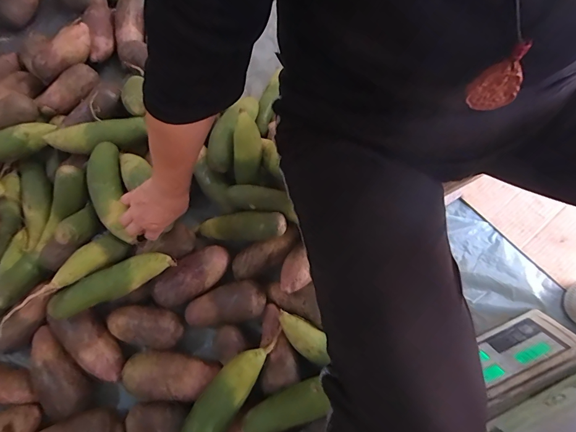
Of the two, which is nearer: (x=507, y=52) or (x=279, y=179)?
(x=507, y=52)

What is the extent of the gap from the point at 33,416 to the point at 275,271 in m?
0.466

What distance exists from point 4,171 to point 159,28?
68.4 centimetres

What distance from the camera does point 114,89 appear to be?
2.414 feet

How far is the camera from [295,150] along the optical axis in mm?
403

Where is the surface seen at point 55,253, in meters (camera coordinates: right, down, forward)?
(-0.415, 0.067, 0.627)

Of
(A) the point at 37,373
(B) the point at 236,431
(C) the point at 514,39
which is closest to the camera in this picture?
(C) the point at 514,39

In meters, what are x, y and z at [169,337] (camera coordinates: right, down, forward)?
(-0.202, 0.207, 0.596)

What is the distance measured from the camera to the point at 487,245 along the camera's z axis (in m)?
0.681

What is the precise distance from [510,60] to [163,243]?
0.574m

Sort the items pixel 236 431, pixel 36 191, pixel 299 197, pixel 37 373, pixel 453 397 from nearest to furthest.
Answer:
1. pixel 453 397
2. pixel 299 197
3. pixel 236 431
4. pixel 37 373
5. pixel 36 191

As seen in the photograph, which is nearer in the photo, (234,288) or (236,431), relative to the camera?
(236,431)

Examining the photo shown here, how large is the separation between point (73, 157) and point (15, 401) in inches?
17.70

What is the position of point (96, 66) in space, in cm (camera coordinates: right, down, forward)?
(-47.5, -37.2, 87.1)

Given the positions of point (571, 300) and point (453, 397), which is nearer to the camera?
point (453, 397)

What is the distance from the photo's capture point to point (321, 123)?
15.26 inches

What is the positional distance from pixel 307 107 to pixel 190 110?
0.434ft

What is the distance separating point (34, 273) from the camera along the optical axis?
639 mm

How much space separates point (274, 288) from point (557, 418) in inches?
16.55

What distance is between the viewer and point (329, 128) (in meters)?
0.383

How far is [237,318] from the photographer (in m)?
0.599

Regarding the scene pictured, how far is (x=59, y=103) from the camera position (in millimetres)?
783

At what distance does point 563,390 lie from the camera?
1.474 ft
